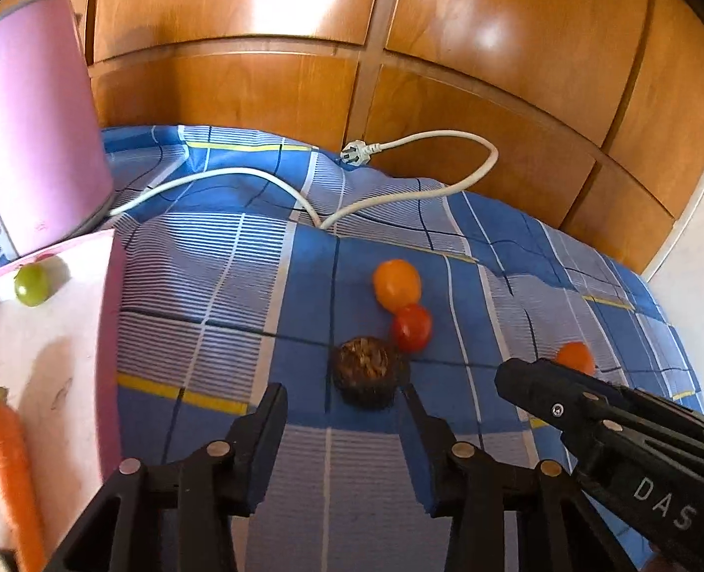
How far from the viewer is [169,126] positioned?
0.933 feet

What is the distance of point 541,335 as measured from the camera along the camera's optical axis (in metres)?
0.230

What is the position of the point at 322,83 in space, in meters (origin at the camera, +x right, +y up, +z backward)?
(-0.031, 0.236, -0.296)

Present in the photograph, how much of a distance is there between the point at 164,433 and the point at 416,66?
16.01 inches

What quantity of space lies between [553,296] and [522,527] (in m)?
0.280

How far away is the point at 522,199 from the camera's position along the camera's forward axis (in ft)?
1.322

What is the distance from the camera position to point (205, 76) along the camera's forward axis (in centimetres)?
27.0

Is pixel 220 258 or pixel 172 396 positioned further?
pixel 220 258

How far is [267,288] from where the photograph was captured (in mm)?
197

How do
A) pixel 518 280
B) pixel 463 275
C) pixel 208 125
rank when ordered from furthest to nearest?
1. pixel 208 125
2. pixel 518 280
3. pixel 463 275

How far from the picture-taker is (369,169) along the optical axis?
1.147 ft

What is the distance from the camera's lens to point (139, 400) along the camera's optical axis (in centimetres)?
12.2

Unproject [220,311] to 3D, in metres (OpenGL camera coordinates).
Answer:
(-0.080, -0.015, -0.174)

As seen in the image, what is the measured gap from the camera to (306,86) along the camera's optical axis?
0.975 feet

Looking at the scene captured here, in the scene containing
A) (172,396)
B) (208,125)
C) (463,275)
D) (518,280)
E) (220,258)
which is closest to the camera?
(172,396)

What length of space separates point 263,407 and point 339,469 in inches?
2.49

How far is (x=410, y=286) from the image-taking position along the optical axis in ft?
0.659

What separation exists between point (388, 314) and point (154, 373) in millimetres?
153

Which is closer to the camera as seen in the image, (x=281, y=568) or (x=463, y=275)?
(x=281, y=568)

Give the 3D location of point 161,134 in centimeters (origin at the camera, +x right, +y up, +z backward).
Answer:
(-22.7, 19.0, -28.4)

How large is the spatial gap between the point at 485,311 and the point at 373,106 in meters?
0.264

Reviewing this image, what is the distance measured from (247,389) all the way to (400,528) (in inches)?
4.16
